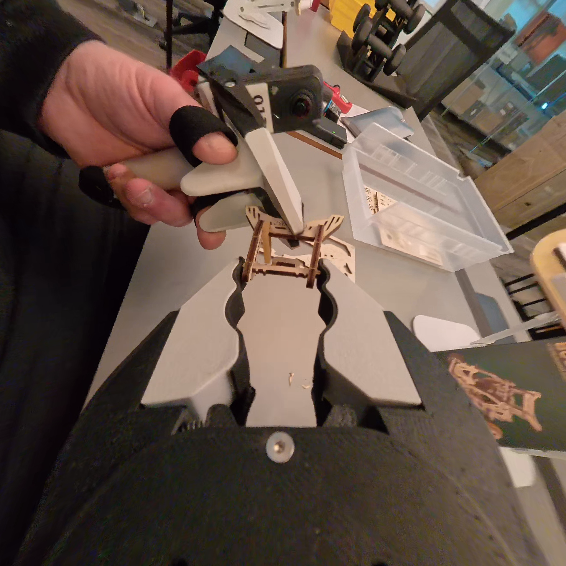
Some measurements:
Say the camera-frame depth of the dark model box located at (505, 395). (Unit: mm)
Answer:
234 mm
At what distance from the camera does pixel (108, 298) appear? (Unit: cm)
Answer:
22.5 cm
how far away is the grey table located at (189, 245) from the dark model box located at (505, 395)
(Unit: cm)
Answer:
36.8 cm
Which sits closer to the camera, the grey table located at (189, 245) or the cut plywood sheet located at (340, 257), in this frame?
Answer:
the grey table
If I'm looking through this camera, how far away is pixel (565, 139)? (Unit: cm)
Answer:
225.4 cm
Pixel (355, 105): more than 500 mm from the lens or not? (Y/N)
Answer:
Y
